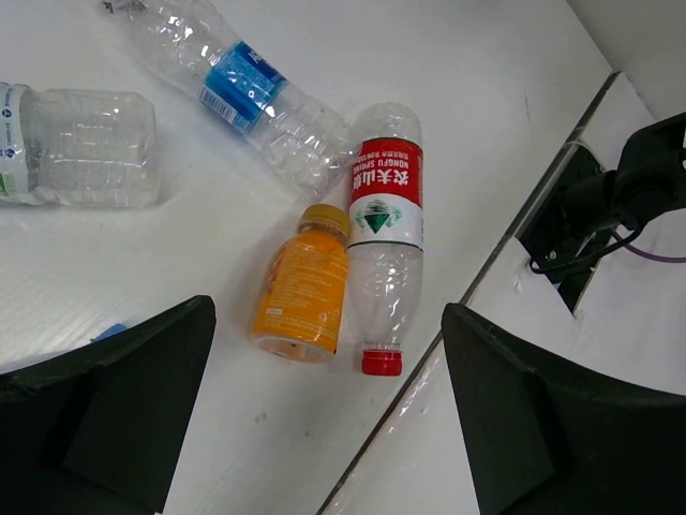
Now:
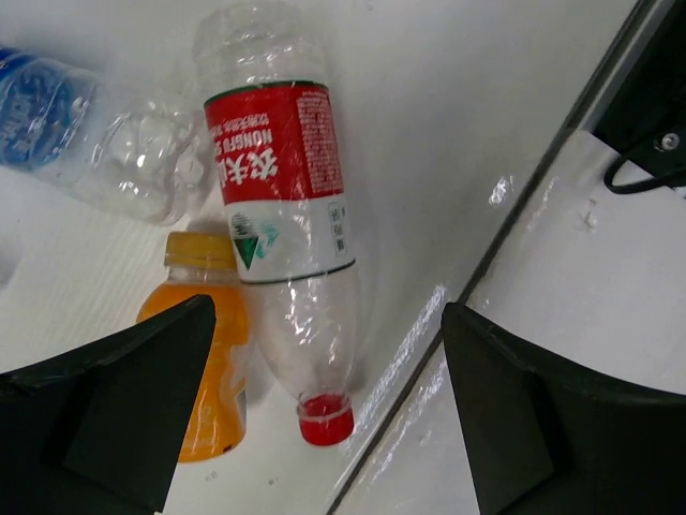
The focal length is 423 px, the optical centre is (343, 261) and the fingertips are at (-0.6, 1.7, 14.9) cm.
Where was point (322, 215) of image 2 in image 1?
[419, 218]
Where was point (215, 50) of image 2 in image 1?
[374, 118]
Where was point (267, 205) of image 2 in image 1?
[399, 198]
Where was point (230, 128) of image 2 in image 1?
[386, 154]
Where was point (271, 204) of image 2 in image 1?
[401, 199]
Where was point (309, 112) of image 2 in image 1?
[422, 164]
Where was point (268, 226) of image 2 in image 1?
[397, 210]
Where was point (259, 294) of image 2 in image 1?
[378, 250]
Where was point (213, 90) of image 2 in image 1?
[375, 135]
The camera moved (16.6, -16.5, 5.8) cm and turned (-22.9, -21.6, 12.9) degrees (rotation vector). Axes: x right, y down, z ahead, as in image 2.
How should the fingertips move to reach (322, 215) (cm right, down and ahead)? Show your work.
In image 1: (419, 218)
Lens distortion: small
Corrected for the turn = (419, 218) rotated by (22.9, 21.6, -12.9) degrees = (595, -41)
Parallax in x = 595 - 322 = 273 px
Pixels from centre = 595 - 343 = 252 px
Depth = (focal length * move right - pixels from centre * move ahead) / parallax = (423 * 16.6 - 252 * 5.8) / 273 = (7021.8 - 1461.6) / 273 = 5560.2 / 273 = 20.4 cm
Right of the camera = (x - centre x) * depth / focal length = (322 - 343) * 20.4 / 423 = -1.0 cm
Down from the camera = (y - centre y) * depth / focal length = (215 - 261) * 20.4 / 423 = -2.2 cm
Offset = (right, down, depth) - fingertips = (-1.0, -2.2, 20.4) - (-0.6, 1.7, 14.9) = (-0.4, -3.9, 5.5) cm
Between the fingers? no
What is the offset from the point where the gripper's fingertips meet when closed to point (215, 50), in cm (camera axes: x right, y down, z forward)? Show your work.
In image 1: (374, 118)
Lens distortion: small
Corrected for the turn = (374, 118) rotated by (22.9, 21.6, -12.9) degrees = (511, -174)
Parallax in x = 511 - 215 = 296 px
Pixels from centre = 511 - 343 = 168 px
Depth = (focal length * move right - pixels from centre * move ahead) / parallax = (423 * 16.6 - 168 * 5.8) / 296 = (7021.8 - 974.4) / 296 = 6047.4 / 296 = 20.4 cm
Right of the camera = (x - centre x) * depth / focal length = (215 - 343) * 20.4 / 423 = -6.2 cm
Down from the camera = (y - centre y) * depth / focal length = (50 - 261) * 20.4 / 423 = -10.2 cm
Offset = (right, down, depth) - fingertips = (-6.2, -10.2, 20.4) - (-0.6, 1.7, 14.9) = (-5.6, -11.9, 5.5) cm
Between the fingers? no
